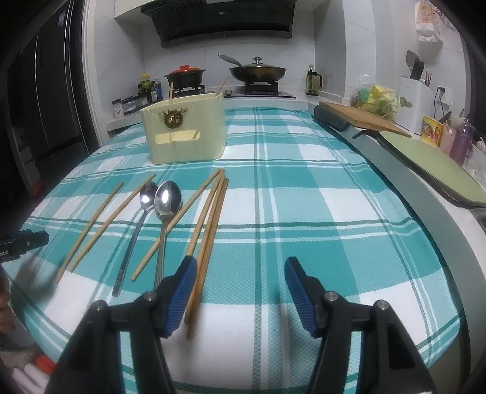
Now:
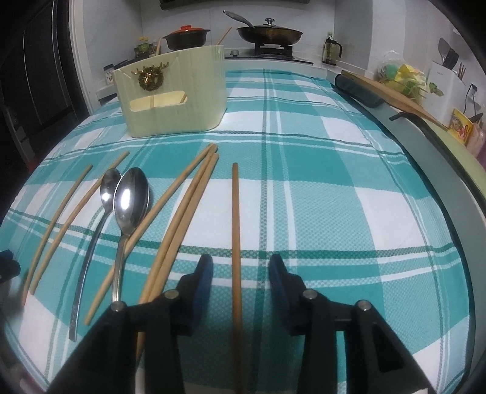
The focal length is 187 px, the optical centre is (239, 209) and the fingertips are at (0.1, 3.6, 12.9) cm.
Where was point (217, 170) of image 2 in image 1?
[225, 184]
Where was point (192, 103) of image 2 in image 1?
[203, 139]
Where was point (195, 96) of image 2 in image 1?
[206, 134]
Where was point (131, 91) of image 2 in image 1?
[157, 128]
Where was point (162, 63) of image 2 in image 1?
[183, 109]
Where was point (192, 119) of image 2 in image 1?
[203, 151]
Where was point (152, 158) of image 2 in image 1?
[176, 178]
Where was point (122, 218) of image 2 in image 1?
[164, 210]
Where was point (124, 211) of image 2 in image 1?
[166, 206]
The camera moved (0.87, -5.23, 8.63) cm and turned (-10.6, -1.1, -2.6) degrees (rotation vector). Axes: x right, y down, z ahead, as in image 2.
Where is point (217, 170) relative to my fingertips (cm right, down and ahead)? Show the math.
In image 1: (225, 184)
Lens distortion: small
With the camera's turn undone = (225, 184) rotated by (10.6, 1.1, 2.6) degrees = (230, 147)
Shift in y = 147 - 170 = -23 px
Pixels from centre = 147 - 209 = -62 px
Depth = (focal length * move down - pixels from centre * move ahead) / shift = (187 * (-5.23) - (-62) * 8.63) / (-23) = (-978.01 - (-535.06)) / (-23) = -442.95 / (-23) = 19.3 cm
Right of the camera = (x - centre x) * depth / focal length = (217 - 239) * 19.3 / 187 = -2.3 cm
Down from the camera = (y - centre y) * depth / focal length = (170 - 209) * 19.3 / 187 = -4.0 cm
Offset = (right, down, depth) - fingertips = (-2.3, -4.0, 19.3) - (0.1, 3.6, 12.9) = (-2.4, -7.6, 6.4) cm
Between the fingers? no
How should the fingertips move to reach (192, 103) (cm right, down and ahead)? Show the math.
In image 1: (203, 139)
Lens distortion: too large to triangulate
Depth ≈ 21.1 cm
Right of the camera ≈ -6.3 cm
Down from the camera ≈ -14.0 cm
Offset = (right, down, depth) - fingertips = (-6.3, -14.0, 21.1) - (0.1, 3.6, 12.9) = (-6.4, -17.6, 8.2) cm
Between the fingers? no
